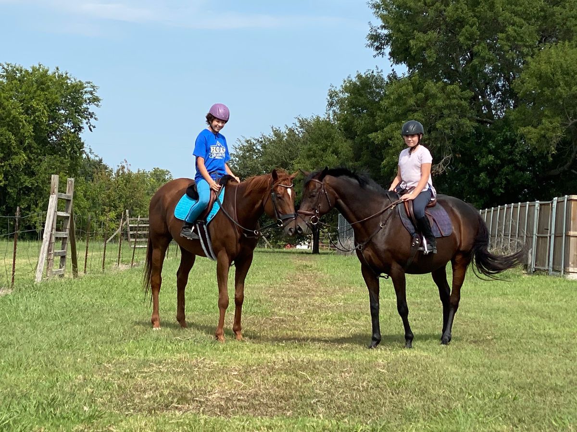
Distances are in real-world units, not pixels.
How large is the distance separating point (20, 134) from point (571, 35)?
136ft

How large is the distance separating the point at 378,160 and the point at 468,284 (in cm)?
2759

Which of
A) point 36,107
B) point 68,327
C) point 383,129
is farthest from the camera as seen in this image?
point 36,107

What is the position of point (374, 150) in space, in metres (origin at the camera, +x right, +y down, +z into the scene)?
(5.71, -4.40, 45.66)

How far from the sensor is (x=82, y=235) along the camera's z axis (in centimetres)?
5816

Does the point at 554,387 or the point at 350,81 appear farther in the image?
the point at 350,81

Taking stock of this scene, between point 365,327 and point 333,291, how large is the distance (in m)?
6.15

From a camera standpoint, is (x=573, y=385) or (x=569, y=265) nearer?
(x=573, y=385)

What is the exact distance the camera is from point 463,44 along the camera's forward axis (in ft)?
125

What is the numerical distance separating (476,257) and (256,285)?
8639 millimetres

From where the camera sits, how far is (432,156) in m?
41.0

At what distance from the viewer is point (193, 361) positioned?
722 cm

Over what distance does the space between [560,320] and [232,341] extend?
5652 millimetres

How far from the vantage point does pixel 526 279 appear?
2017 centimetres

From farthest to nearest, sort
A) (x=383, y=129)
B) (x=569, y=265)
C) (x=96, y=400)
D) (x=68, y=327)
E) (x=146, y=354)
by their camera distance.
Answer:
(x=383, y=129)
(x=569, y=265)
(x=68, y=327)
(x=146, y=354)
(x=96, y=400)

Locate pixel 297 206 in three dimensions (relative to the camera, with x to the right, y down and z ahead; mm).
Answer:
(112, -124, 8672)

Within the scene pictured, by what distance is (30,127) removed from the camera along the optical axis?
55156mm

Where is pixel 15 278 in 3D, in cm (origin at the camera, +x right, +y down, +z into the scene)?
(-657, 151, 1652)

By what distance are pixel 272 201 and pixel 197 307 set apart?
4490 mm

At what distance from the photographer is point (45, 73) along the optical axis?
6041cm

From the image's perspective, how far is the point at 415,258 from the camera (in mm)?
8938

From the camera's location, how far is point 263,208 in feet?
29.9
